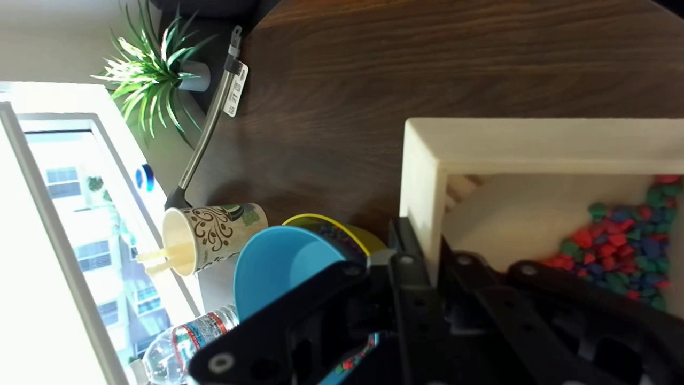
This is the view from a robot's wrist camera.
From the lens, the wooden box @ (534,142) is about 0.138 m away.
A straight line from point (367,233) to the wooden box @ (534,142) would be 0.290 m long.
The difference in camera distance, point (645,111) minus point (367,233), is -0.159 m.
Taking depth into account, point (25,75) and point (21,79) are 0.028 m apart.
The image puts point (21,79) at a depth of 1.498 m.
